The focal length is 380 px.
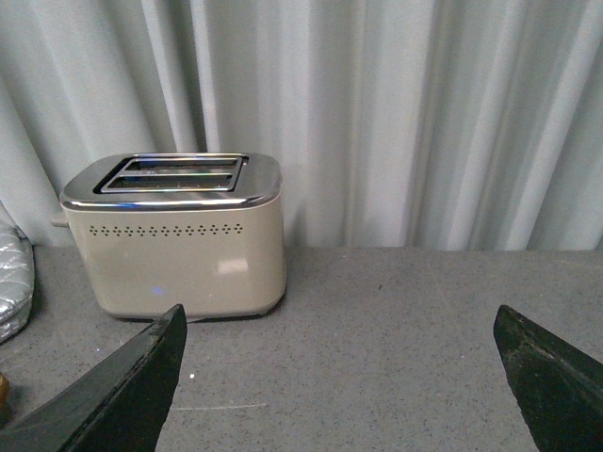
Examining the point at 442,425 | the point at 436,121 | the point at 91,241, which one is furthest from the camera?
the point at 436,121

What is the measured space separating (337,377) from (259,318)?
0.134 meters

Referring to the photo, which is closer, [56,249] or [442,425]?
[442,425]

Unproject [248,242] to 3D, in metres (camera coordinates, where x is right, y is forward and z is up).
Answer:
(-0.060, 0.424, -0.013)

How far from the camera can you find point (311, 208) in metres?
0.627

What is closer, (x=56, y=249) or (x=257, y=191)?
(x=257, y=191)

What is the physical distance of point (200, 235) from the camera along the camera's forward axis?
413 millimetres

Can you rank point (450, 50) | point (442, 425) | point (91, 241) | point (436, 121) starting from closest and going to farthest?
point (442, 425) → point (91, 241) → point (450, 50) → point (436, 121)

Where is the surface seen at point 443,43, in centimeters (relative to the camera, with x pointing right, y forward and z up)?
(19.4, 51.1, 25.7)

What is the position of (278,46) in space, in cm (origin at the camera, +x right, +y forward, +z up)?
(-3.3, 52.3, 25.8)

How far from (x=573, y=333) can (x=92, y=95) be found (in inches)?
27.93

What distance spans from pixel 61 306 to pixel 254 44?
1.497 ft

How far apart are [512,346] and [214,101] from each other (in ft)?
1.720

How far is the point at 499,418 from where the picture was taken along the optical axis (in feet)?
1.223

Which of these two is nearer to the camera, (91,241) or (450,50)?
(91,241)

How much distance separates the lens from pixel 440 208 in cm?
64.6

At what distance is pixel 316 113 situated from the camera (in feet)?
1.798

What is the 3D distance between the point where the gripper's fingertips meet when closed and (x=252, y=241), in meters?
0.332

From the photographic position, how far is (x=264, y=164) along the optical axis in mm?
489

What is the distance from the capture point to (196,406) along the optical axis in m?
0.386

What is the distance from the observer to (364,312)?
508mm

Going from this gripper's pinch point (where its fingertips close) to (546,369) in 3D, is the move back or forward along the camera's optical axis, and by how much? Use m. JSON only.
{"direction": "back", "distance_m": 0.020}

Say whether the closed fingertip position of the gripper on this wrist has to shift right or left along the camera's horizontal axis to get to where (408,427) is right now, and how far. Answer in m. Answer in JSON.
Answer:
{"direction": "right", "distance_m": 0.097}

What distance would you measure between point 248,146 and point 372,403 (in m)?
0.413

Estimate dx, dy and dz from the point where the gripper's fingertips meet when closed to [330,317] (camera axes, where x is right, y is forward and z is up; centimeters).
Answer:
(3.0, 39.7, -9.3)

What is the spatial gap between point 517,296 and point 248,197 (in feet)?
1.353

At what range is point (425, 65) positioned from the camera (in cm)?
49.2
